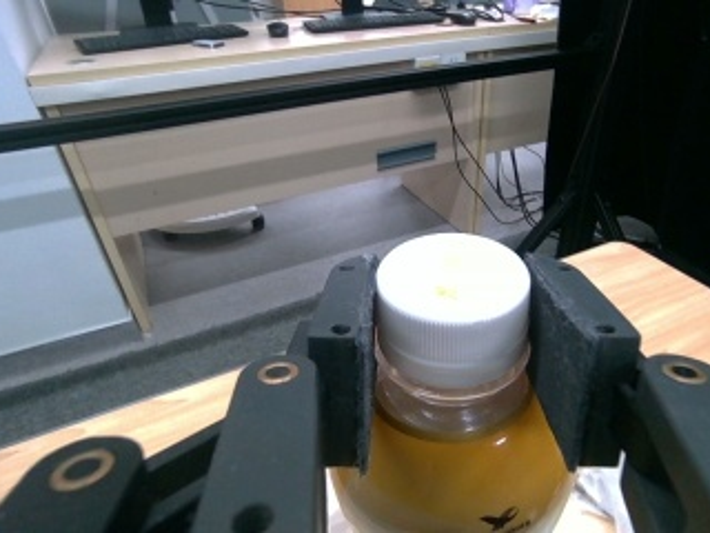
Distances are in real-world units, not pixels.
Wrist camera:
distance from point [187, 156] to point [624, 34]?
approximately 1.19 m
What's the range from the camera to point [671, 98]?
approximately 1.35 m
How much farther into the scene does point [498, 149] lie than point [187, 156]?
approximately 0.35 m
Which is nearer to us in this shot, point [624, 34] or point [642, 254]?
point [642, 254]
If I'm looking through this camera, how far away is point [234, 314]?
approximately 1.55 m
